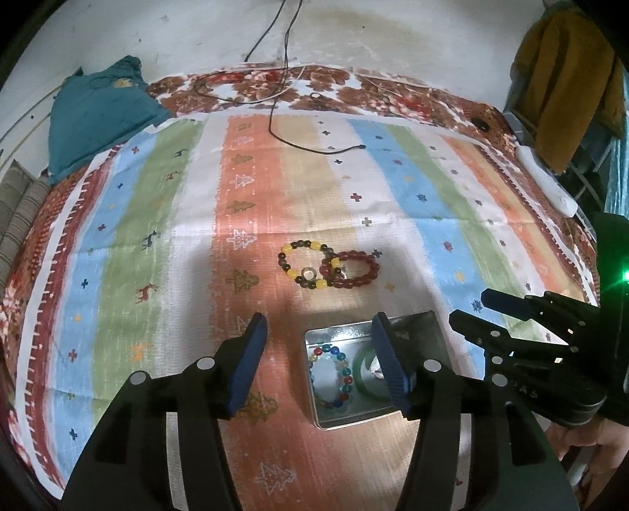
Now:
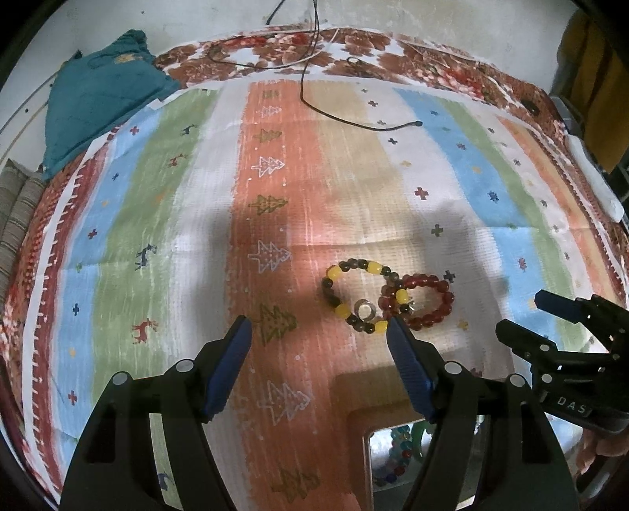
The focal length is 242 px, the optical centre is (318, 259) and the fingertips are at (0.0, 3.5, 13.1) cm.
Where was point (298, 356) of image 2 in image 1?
[260, 301]
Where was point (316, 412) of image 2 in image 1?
[273, 343]
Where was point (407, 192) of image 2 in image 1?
[345, 196]
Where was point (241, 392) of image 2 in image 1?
[218, 325]
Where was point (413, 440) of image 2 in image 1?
[353, 369]
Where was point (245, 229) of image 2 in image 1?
[224, 222]
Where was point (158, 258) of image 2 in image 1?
[161, 241]
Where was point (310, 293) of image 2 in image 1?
[269, 262]
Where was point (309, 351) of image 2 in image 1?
[267, 298]
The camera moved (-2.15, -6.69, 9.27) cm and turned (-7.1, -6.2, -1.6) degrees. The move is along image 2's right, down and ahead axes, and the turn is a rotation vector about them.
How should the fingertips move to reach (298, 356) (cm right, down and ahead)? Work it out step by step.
Match in image 1: (260, 301)
Lens distortion: small
Corrected for the turn = (260, 301) rotated by (7.1, 6.2, 1.6) degrees = (287, 269)
Shift in y = 269 − 356 = -87 px
Pixels from centre = 269 − 259 = 10 px
Depth = (focal length × move down − pixels from centre × move ahead) / shift = (242 × (-6.69) − 10 × 9.27) / (-87) = (-1618.98 − 92.7) / (-87) = -1711.68 / (-87) = 19.7 cm
Right of the camera ≈ -1.7 cm
Down from the camera ≈ 8.4 cm
Offset = (right, down, depth) − fingertips = (-1.7, 8.4, 19.7) − (0.0, 3.5, 13.1) = (-1.7, 4.9, 6.6) cm
Is that point where the fingertips would close? no
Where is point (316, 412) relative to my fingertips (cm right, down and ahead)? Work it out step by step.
Match in image 1: (273, 343)
Lens distortion: too large to triangulate
Estimated depth ≈ 16.9 cm
Right of the camera ≈ -0.2 cm
Down from the camera ≈ 12.5 cm
Offset = (right, down, depth) − fingertips = (-0.2, 12.5, 16.9) − (0.0, 3.5, 13.1) = (-0.2, 9.0, 3.8) cm
Is that point where the fingertips would close? no
